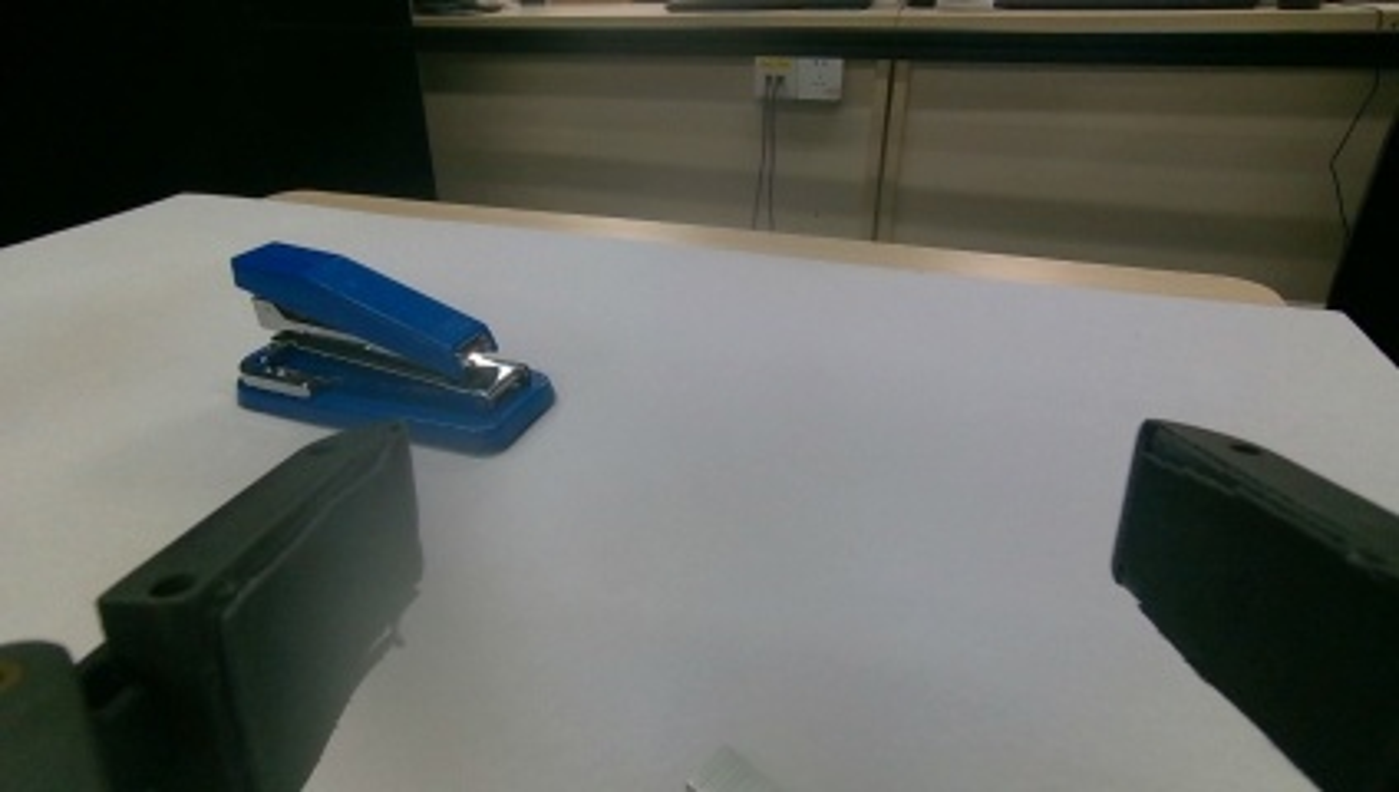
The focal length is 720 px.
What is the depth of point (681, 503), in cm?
23.9
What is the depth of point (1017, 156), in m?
1.352
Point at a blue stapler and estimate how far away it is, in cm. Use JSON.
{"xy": [377, 354], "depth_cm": 28.4}
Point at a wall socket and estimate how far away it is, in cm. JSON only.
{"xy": [810, 77], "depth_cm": 137.4}
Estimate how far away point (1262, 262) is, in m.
1.313
